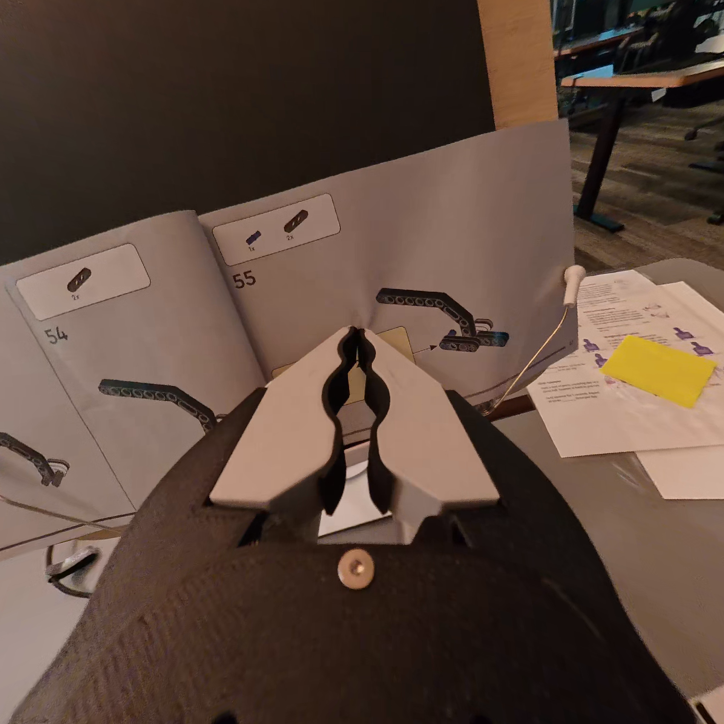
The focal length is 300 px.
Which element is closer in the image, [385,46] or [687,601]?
[385,46]

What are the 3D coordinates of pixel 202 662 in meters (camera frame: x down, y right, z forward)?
(0.040, -0.021, 0.041)

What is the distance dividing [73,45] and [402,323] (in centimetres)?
16.3

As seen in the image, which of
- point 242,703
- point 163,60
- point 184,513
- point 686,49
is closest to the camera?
point 242,703

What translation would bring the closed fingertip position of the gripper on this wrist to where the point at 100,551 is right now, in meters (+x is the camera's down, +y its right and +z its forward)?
(0.202, -0.259, 0.147)

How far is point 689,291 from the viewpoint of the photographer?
391 millimetres

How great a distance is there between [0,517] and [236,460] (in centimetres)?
17.6

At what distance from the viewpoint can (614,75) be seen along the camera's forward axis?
5.006ft

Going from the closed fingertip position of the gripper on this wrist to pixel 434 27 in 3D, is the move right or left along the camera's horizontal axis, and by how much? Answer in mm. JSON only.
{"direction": "right", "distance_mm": 29}

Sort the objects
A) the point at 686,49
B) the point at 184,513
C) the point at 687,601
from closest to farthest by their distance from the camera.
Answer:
the point at 184,513
the point at 687,601
the point at 686,49

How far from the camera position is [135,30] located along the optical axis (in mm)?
113

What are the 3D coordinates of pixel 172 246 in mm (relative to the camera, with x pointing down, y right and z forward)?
(-46, -75, 119)

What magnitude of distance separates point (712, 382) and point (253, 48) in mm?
452

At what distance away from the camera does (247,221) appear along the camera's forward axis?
0.415ft

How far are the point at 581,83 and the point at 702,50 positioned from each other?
20.76 inches

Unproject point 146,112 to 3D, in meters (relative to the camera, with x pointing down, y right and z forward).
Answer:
(-0.097, -0.084, 0.118)

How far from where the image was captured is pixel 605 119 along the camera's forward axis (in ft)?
5.416

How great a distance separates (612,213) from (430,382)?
2654 mm

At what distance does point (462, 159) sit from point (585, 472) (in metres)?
0.274

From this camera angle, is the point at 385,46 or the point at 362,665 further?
the point at 385,46

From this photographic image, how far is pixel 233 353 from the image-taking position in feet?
0.444

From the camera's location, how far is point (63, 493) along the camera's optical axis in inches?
5.85

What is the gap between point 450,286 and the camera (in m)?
0.146

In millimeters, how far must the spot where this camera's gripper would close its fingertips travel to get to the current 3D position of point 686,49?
2432

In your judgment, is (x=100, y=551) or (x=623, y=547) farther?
(x=100, y=551)

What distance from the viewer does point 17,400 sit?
0.444 feet

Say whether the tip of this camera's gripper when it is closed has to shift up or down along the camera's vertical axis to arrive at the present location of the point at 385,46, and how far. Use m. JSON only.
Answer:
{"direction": "up", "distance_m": 0.111}
